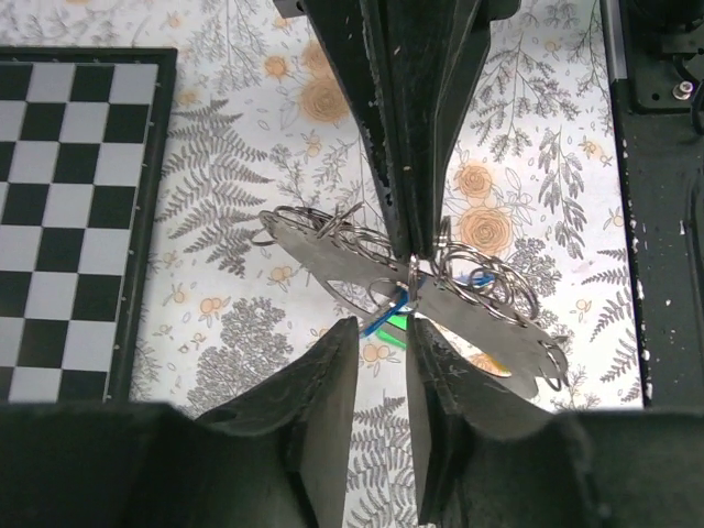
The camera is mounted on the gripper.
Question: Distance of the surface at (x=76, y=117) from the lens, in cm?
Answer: 40.0

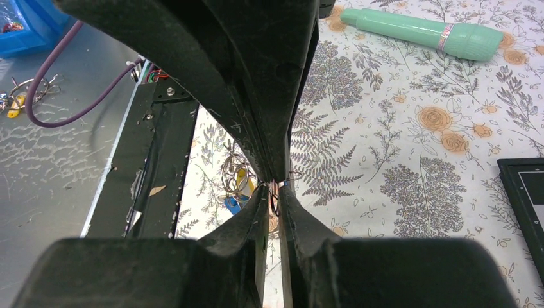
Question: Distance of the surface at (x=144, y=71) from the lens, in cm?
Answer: 51.0

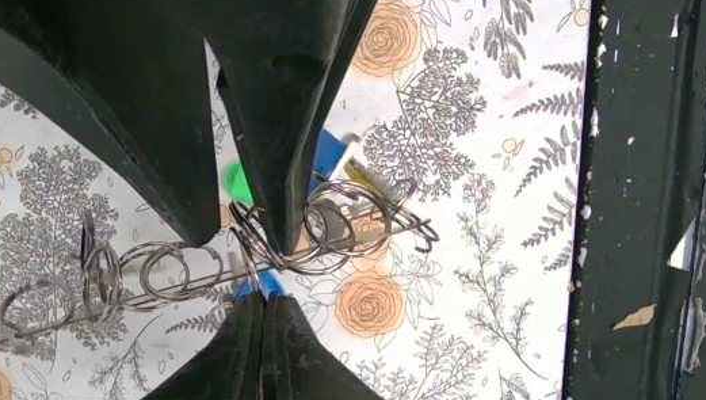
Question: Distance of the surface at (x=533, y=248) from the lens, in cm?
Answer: 33.9

